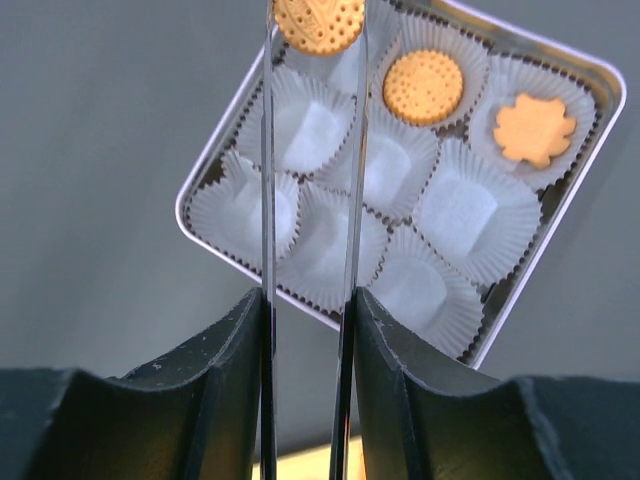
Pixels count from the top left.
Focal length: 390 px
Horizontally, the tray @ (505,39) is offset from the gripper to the right.
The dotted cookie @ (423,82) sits 0.168 metres from the gripper's fingertips.
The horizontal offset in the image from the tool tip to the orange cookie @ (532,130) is 0.129 metres to the right.
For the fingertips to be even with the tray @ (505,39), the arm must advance 0.146 metres.
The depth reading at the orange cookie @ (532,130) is 0.229 metres.
